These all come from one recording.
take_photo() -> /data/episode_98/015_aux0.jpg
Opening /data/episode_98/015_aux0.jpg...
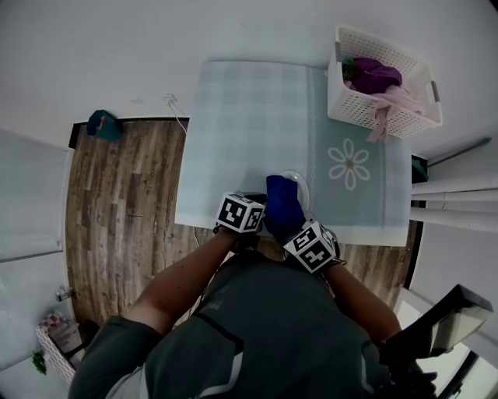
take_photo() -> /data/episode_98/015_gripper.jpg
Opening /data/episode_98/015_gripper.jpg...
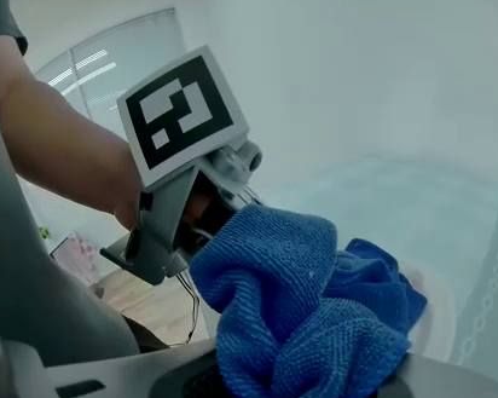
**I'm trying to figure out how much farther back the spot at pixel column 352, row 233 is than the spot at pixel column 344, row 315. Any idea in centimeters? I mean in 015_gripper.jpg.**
16.4 centimeters

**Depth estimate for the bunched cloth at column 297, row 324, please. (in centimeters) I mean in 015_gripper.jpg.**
6.2 centimeters

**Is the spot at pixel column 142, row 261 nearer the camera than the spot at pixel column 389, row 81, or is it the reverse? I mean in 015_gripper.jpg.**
the spot at pixel column 142, row 261

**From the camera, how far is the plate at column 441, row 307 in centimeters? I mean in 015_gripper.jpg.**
8.8 centimeters

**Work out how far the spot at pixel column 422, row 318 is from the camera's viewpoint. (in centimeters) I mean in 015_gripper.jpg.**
9.5 centimeters

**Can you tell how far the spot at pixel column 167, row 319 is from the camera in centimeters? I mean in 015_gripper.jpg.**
110.3 centimeters

